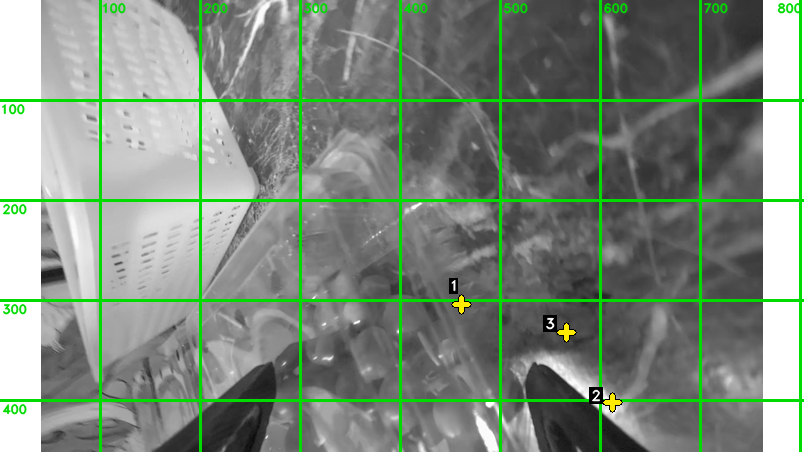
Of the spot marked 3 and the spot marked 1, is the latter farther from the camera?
Yep.
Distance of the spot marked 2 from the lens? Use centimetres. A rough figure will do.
9 cm.
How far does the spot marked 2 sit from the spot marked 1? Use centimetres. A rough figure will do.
6 cm.
